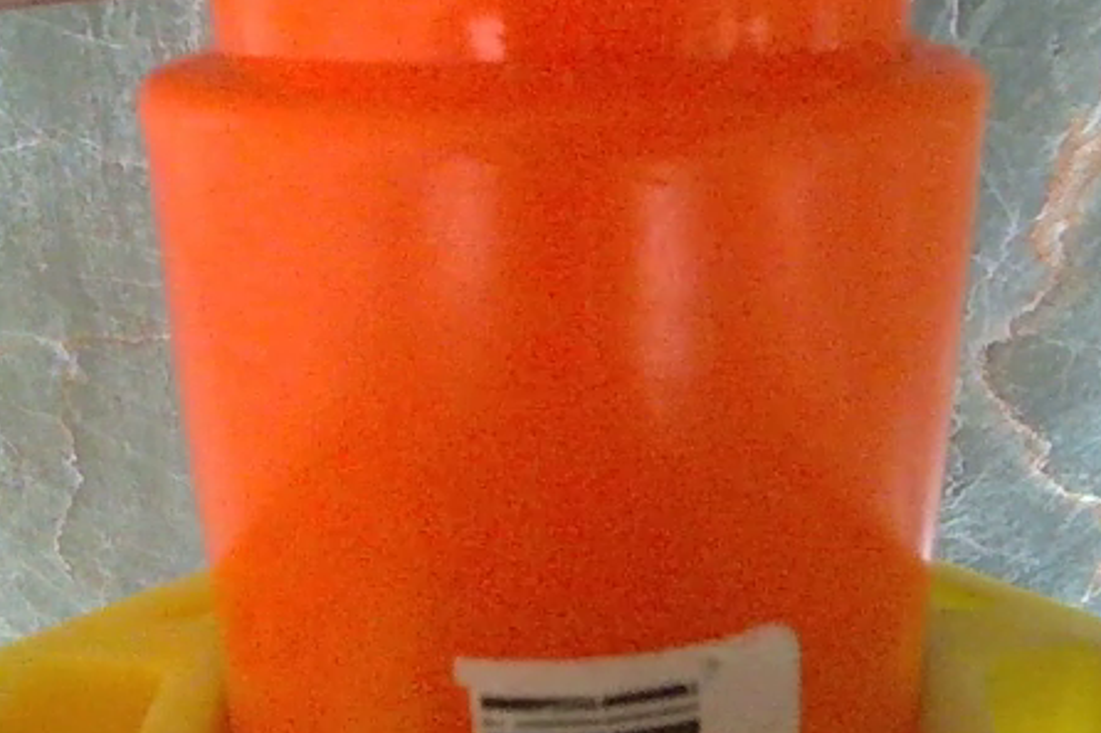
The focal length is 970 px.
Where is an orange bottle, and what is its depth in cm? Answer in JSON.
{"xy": [566, 154], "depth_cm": 4.7}
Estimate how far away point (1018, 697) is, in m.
0.070
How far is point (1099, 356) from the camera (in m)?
0.127
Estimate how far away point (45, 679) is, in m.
0.066
